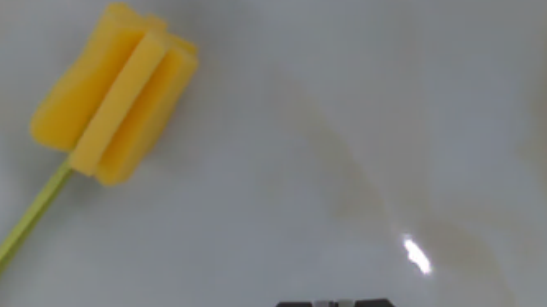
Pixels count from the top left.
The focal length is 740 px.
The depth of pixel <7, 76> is 37 cm.
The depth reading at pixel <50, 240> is 37 cm.
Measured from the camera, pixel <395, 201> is 37 cm away.
